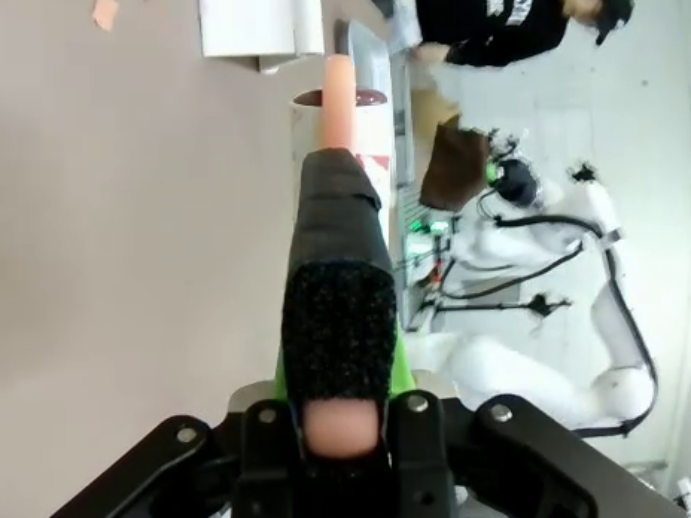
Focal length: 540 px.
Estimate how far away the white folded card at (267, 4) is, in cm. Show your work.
True size ≈ 11.3 cm
Edges: (198, 10), (320, 1)
Size in the image = √((320 − 198)² + (10 − 1)²) = 122 px
Distance from the camera = focal length × true size / size in the image = 540 × 11.3 / 122 = 50.0 cm
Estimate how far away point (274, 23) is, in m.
0.48
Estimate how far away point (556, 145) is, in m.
3.75
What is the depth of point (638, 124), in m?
3.45
